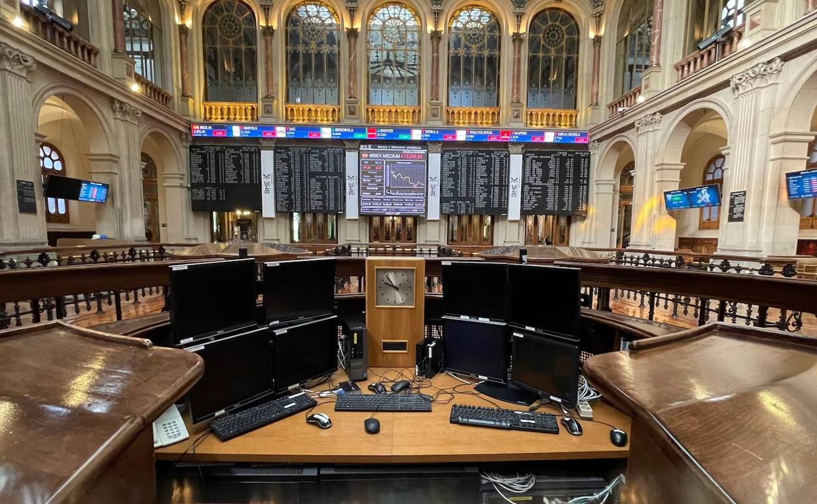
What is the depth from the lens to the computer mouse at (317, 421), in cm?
165.7
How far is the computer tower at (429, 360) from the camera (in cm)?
224.2
